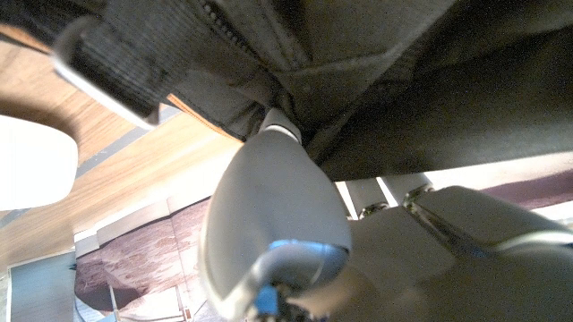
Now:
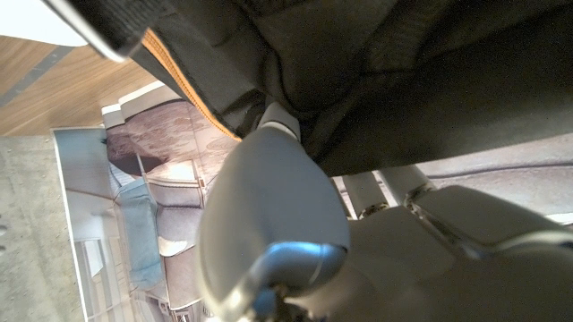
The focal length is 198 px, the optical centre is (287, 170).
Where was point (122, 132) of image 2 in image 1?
[94, 260]
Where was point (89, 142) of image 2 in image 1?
[54, 273]
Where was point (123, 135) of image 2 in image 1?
[95, 263]
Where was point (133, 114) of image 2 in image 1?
[110, 239]
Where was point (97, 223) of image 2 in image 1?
out of view
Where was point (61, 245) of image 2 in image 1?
out of view
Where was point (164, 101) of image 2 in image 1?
[146, 222]
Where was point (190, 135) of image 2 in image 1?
[174, 256]
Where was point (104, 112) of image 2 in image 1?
[76, 239]
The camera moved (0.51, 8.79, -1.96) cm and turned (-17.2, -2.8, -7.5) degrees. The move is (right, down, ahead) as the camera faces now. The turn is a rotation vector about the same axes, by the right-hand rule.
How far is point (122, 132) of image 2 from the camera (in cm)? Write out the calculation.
Same point in image 1: (94, 260)
Lens distortion: small, but non-square pixels can throw off triangulation
Depth ≈ 58.7 cm
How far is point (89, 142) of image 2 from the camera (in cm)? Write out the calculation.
Same point in image 1: (54, 273)
Lens distortion: small, but non-square pixels can throw off triangulation
Depth ≈ 68.6 cm
